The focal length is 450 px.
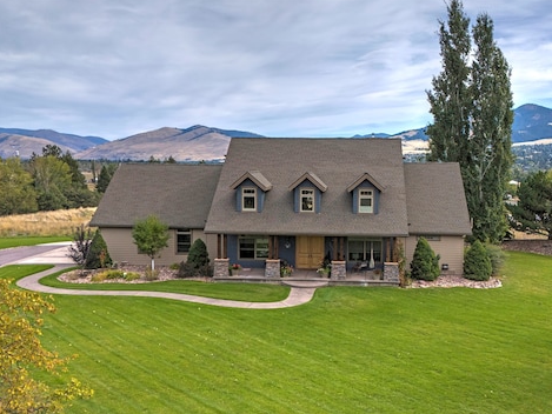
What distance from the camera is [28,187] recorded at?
60.8 metres

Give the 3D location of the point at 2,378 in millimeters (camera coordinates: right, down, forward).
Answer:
(-4339, 2738, 7659)

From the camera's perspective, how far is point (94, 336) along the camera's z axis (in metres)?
15.1

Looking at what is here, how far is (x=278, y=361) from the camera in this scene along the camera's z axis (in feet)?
42.2

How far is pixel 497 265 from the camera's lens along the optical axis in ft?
76.9

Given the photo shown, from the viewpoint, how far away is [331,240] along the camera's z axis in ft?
77.6

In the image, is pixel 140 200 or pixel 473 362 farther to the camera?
pixel 140 200

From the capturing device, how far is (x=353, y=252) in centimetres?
2385

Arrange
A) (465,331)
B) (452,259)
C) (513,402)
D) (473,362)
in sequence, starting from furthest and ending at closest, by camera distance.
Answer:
1. (452,259)
2. (465,331)
3. (473,362)
4. (513,402)

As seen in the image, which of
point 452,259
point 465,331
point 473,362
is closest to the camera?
point 473,362

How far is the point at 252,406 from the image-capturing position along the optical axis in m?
10.4

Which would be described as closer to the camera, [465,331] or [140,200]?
[465,331]

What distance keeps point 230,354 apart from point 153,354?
2.22 m

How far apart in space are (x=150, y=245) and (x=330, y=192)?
9.58 metres

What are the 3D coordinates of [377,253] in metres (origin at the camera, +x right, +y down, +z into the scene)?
(5.40, 2.48, 23.68)

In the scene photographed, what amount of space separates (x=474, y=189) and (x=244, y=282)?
52.5ft

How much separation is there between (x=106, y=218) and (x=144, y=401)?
1682cm

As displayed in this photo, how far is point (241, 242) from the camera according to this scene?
2455 cm

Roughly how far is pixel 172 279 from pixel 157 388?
12087 mm

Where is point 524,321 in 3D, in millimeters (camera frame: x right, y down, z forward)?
(9179, 4251, 15979)

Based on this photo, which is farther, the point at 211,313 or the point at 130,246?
the point at 130,246

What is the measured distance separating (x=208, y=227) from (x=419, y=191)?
11.8 m

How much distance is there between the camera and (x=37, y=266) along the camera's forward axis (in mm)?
26522
